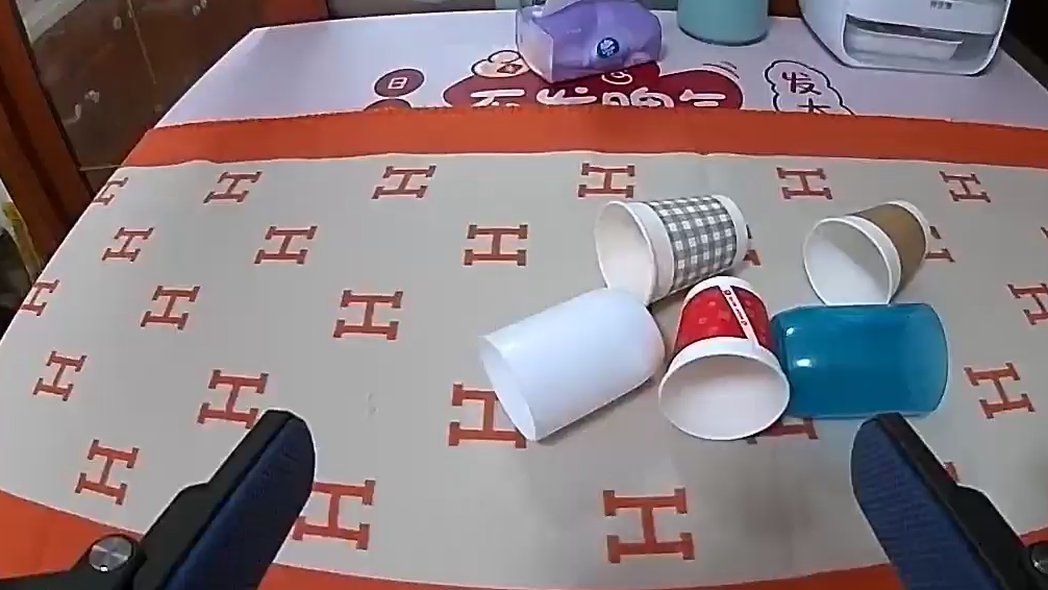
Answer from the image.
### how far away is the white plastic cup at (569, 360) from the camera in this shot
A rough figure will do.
Roughly 34 cm from the viewpoint.

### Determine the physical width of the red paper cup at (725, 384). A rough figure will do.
Approximately 6 cm.

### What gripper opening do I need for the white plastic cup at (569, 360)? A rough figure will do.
I'd say 6 cm.

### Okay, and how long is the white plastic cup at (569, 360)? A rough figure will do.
10 cm or so.

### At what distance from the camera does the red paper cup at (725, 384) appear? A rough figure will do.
Approximately 34 cm.

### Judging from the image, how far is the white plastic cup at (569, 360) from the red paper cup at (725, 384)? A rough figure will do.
That's roughly 9 cm.

